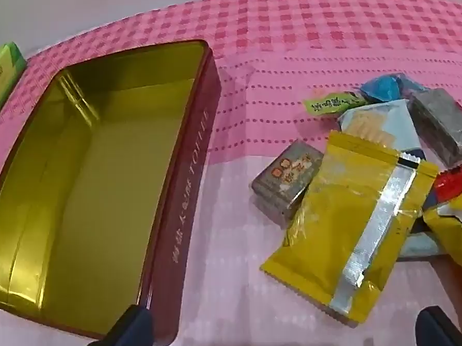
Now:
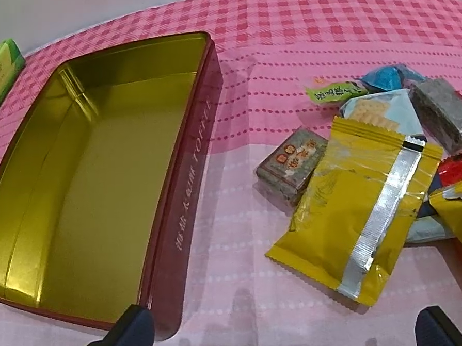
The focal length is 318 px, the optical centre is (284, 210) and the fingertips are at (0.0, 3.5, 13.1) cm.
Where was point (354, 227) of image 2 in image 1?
[346, 244]
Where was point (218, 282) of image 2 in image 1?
[214, 295]
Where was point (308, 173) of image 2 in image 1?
[303, 188]
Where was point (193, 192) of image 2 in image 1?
[190, 204]
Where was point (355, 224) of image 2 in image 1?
[348, 241]
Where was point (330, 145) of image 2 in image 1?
[325, 160]
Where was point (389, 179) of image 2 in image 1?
[383, 196]
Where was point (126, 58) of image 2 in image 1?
[125, 65]
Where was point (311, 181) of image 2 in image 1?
[305, 197]
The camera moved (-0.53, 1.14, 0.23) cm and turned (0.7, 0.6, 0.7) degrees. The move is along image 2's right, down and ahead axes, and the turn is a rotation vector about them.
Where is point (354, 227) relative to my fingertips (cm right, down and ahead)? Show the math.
In image 1: (346, 244)
Lens distortion: small
Corrected for the turn = (346, 244) rotated by (-0.7, -0.6, -0.7) degrees = (343, 247)
Shift in y = 247 - 227 = 20 px
Pixels from centre = 247 - 210 = 37 px
Depth = (focal length · move down - pixels from centre · move ahead) / shift = (318 · 1.14 - 37 · 0.23) / 20 = (362.52 - 8.51) / 20 = 354.01 / 20 = 17.7 cm
Right of the camera = (x - centre x) · depth / focal length = (354 - 284) · 17.7 / 318 = 3.9 cm
Down from the camera = (y - centre y) · depth / focal length = (227 - 210) · 17.7 / 318 = 0.9 cm
From the fingertips = (right, down, depth) - fingertips = (3.9, 0.9, 17.7) - (0.0, 3.5, 13.1) = (3.9, -2.6, 4.6) cm
Between the fingers? no
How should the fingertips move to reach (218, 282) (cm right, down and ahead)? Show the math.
In image 1: (214, 295)
Lens distortion: small
Corrected for the turn = (214, 295) rotated by (-0.7, -0.6, -0.7) degrees = (211, 300)
Shift in y = 300 - 282 = 18 px
Pixels from centre = 300 - 210 = 90 px
Depth = (focal length · move down - pixels from centre · move ahead) / shift = (318 · 1.14 - 90 · 0.23) / 18 = (362.52 - 20.7) / 18 = 341.82 / 18 = 19.0 cm
Right of the camera ≈ -4.1 cm
Down from the camera ≈ 4.5 cm
From the fingertips = (right, down, depth) - fingertips = (-4.1, 4.5, 19.0) - (0.0, 3.5, 13.1) = (-4.1, 1.0, 5.9) cm
Between the fingers? no
